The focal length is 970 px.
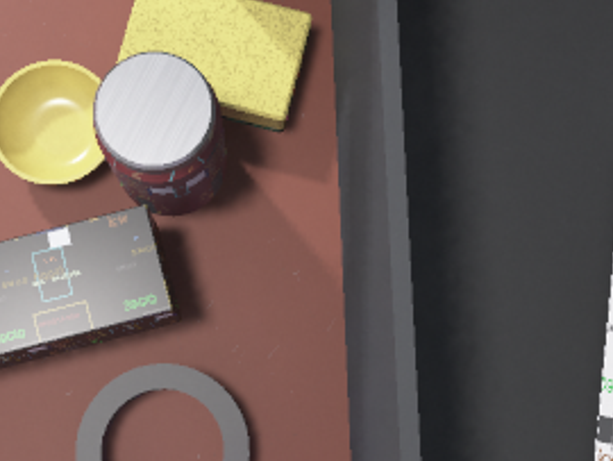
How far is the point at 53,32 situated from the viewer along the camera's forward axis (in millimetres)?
657

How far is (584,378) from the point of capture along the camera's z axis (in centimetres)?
63.1

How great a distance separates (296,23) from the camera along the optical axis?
63.5 cm

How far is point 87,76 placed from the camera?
0.629m

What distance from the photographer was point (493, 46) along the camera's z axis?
668 mm

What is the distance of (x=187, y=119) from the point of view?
0.525 meters

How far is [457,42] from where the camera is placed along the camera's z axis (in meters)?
0.668
